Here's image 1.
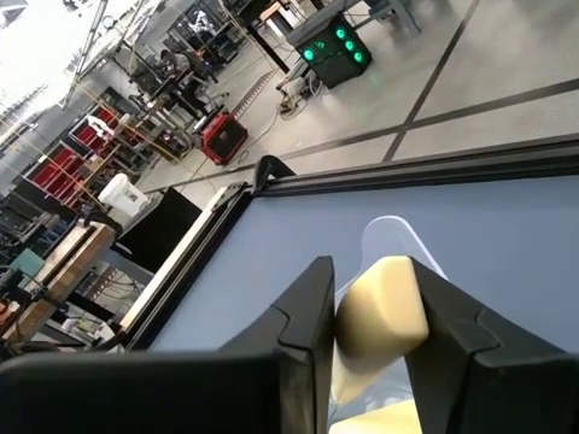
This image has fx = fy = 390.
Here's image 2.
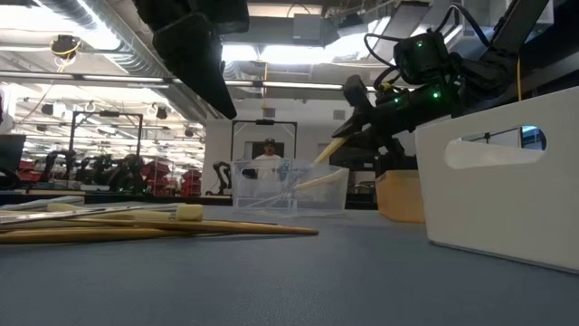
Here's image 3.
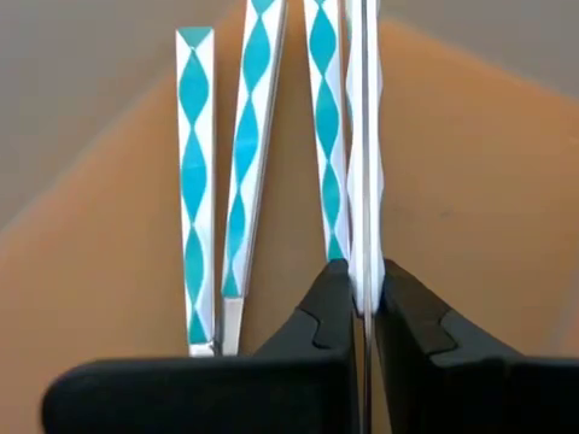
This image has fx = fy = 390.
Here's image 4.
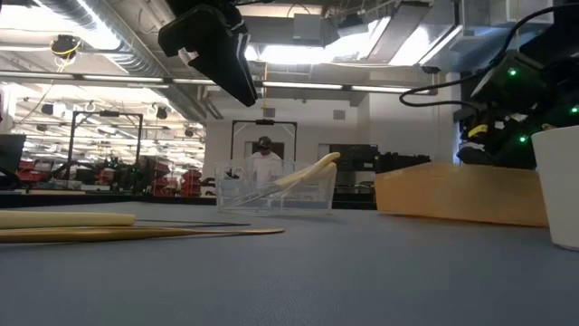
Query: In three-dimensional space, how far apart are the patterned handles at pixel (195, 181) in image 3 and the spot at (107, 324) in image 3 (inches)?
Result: The distance is about 2.1 inches.
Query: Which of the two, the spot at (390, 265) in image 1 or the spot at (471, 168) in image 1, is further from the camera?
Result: The spot at (471, 168) in image 1.
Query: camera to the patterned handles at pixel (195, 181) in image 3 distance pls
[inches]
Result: I'd say 5.4 inches.
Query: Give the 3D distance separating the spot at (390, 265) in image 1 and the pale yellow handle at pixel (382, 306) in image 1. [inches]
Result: I'd say 0.4 inches.
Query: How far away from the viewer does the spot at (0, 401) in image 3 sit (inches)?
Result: Somewhere near 4.9 inches.
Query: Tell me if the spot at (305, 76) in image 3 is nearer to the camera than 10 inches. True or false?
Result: true
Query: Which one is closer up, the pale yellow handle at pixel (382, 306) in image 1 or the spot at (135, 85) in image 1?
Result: The pale yellow handle at pixel (382, 306) in image 1.
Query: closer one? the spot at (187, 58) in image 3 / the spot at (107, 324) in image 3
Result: The spot at (107, 324) in image 3 is nearer the lens.
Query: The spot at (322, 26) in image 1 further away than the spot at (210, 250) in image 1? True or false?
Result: true
